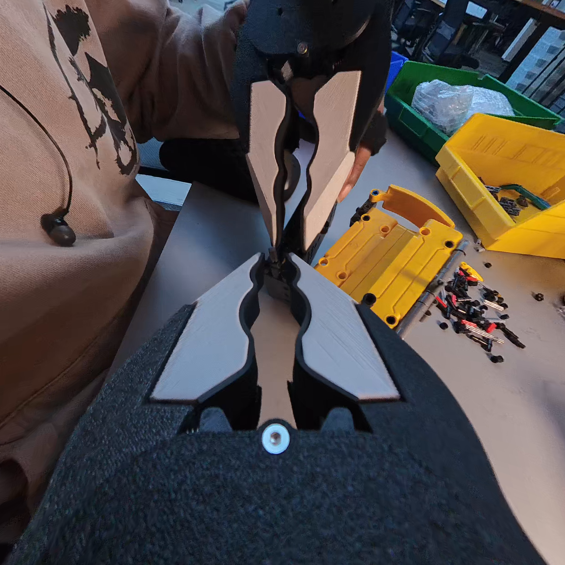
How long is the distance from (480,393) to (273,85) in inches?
12.04

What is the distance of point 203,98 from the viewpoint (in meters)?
0.262

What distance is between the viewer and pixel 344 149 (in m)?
0.139

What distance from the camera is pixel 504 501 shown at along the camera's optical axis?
1.88 inches

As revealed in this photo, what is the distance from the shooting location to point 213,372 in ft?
0.228

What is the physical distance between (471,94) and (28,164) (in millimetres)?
591

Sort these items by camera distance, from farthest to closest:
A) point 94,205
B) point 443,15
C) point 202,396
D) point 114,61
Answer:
point 443,15 > point 114,61 > point 94,205 > point 202,396

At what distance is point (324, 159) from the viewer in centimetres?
14.3

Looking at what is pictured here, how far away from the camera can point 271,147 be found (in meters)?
0.151

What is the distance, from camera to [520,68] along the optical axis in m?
4.236

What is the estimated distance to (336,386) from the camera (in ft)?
0.219

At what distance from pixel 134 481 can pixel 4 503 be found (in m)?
0.192

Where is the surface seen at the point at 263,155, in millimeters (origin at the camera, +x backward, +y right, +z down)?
(-153, -12, -80)

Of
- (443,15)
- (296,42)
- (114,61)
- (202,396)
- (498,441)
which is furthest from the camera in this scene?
(443,15)

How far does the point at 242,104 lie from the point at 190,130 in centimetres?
18.8

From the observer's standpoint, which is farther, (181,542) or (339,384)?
(339,384)

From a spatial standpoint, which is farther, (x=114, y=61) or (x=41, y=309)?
(x=114, y=61)

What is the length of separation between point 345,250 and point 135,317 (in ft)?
0.574

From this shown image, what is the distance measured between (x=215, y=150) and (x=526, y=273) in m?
0.465

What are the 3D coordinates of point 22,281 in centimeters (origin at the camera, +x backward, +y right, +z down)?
(-12.3, -13.2, -0.1)

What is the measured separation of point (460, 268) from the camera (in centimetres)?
32.3

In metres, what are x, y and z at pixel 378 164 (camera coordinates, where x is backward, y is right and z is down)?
(-0.437, 0.170, -0.210)

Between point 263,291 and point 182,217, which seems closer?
point 263,291
